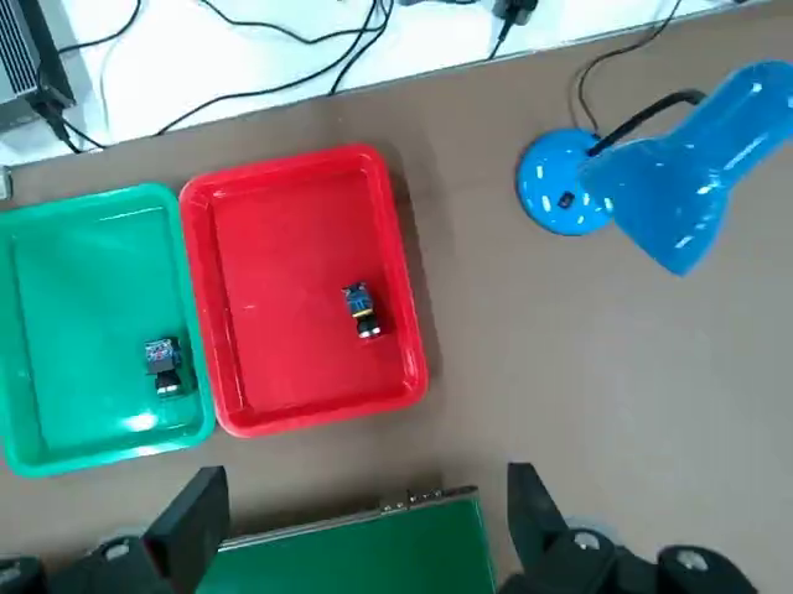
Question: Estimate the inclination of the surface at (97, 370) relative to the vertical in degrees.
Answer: 90

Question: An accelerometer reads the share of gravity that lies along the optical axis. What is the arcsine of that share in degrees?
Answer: 87

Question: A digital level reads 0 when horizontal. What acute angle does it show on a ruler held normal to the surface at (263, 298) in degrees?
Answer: 90

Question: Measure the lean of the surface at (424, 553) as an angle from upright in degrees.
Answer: 89

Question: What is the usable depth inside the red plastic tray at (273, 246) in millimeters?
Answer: 30

